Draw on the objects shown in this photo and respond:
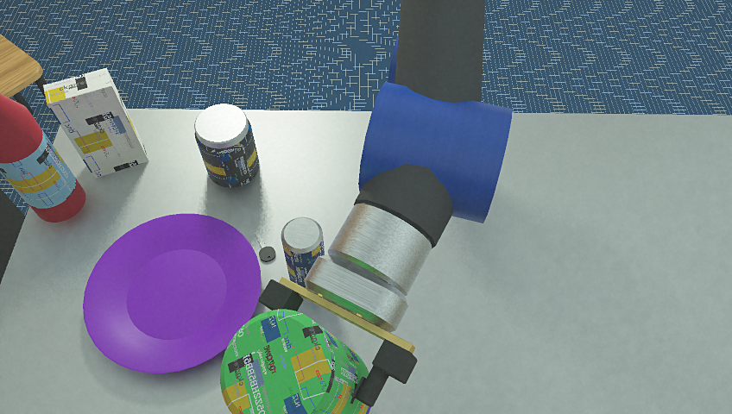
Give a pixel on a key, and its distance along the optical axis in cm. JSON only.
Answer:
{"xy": [265, 250], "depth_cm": 85.8}

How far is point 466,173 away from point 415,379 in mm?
426

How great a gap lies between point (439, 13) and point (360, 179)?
0.15m

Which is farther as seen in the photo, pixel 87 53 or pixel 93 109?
pixel 87 53

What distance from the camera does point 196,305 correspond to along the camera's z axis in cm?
80.8

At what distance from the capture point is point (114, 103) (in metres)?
0.83

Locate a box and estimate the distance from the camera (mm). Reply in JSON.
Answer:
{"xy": [96, 122], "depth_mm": 840}

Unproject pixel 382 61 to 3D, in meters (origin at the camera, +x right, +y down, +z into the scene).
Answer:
(0.071, -0.612, 2.413)

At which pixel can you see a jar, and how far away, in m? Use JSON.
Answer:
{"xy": [227, 145], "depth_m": 0.835}

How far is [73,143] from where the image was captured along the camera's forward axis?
854mm

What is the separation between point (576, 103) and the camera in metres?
2.30

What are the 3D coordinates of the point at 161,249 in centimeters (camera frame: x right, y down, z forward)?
(-30.4, 6.4, 85.3)

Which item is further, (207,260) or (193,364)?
(207,260)

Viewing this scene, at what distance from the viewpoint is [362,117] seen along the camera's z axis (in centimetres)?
100.9

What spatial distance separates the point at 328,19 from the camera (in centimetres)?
255.2

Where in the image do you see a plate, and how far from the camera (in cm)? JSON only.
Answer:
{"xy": [172, 293], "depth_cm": 81.7}

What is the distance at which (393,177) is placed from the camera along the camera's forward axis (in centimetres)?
42.6

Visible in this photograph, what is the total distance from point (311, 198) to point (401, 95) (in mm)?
495

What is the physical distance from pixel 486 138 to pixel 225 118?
0.53 meters

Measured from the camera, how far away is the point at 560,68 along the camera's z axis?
2.41m

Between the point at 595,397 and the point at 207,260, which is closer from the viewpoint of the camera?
the point at 595,397
